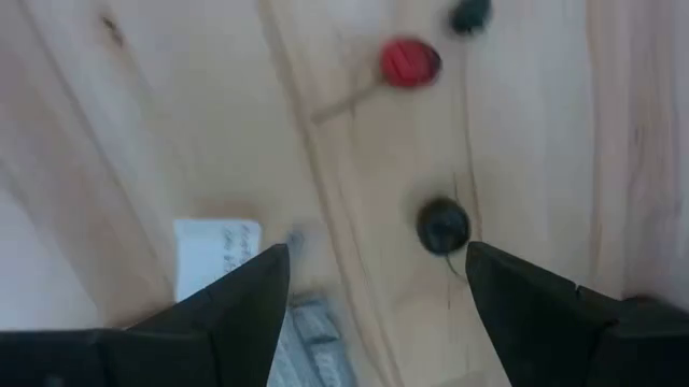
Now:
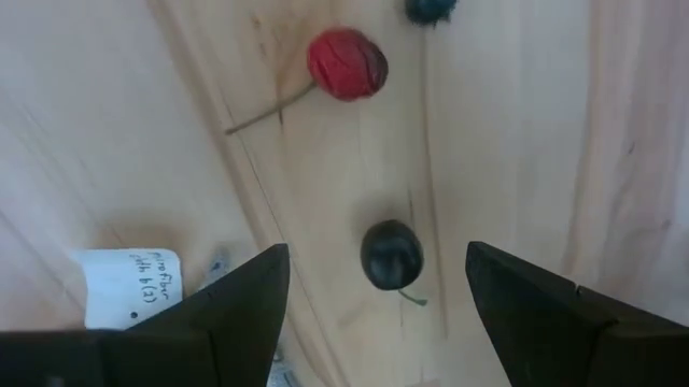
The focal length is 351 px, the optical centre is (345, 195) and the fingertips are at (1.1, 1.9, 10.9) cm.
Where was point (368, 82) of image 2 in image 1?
[428, 72]
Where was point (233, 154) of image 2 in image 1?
[313, 140]
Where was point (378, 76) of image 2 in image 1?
[434, 69]
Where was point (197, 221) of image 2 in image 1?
[278, 200]
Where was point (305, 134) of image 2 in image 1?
[371, 125]
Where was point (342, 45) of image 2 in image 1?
[410, 46]
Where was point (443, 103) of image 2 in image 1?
[480, 98]
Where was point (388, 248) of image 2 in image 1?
[442, 217]
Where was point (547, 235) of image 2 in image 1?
[572, 218]
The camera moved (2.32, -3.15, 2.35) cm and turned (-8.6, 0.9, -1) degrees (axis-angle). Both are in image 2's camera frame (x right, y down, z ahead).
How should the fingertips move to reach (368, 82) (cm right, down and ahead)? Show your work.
Same point in image 1: (428, 72)
Lens distortion: small
Without the rotation = (428, 72) rotated by (8.6, -0.9, 1) degrees = (430, 11)
Shift in y = 11 - 82 = -71 px
Pixels from centre = 11 - 195 = -184 px
Depth = (focal length × move down - pixels from centre × move ahead) / shift = (351 × (-3.15) - (-184) × 2.35) / (-71) = (-1105.65 - (-432.4)) / (-71) = -673.25 / (-71) = 9.5 cm
Right of the camera = (x - centre x) × depth / focal length = (368 - 345) × 9.5 / 351 = 0.6 cm
Down from the camera = (y - centre y) × depth / focal length = (82 - 195) × 9.5 / 351 = -3.1 cm
Offset = (right, down, depth) - fingertips = (0.6, -3.1, 9.5) - (1.1, 1.9, 10.9) = (-0.5, -5.0, -1.4) cm
Is that point where the fingertips would close? no
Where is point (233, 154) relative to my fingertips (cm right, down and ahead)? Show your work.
Same point in image 1: (313, 140)
Lens distortion: small
Without the rotation = (313, 140) rotated by (8.6, -0.9, 1) degrees = (308, 84)
Shift in x = 308 - 233 = 75 px
Pixels from centre = 308 - 345 = -37 px
Depth = (focal length × move right - pixels from centre × move ahead) / shift = (351 × 2.32 - (-37) × 2.35) / 75 = (814.32 - (-86.95)) / 75 = 901.27 / 75 = 12.0 cm
Right of the camera = (x - centre x) × depth / focal length = (233 - 345) × 12.0 / 351 = -3.8 cm
Down from the camera = (y - centre y) × depth / focal length = (154 - 195) × 12.0 / 351 = -1.4 cm
Offset = (right, down, depth) - fingertips = (-3.8, -1.4, 12.0) - (1.1, 1.9, 10.9) = (-4.9, -3.3, 1.1) cm
Is that point where the fingertips would close? no
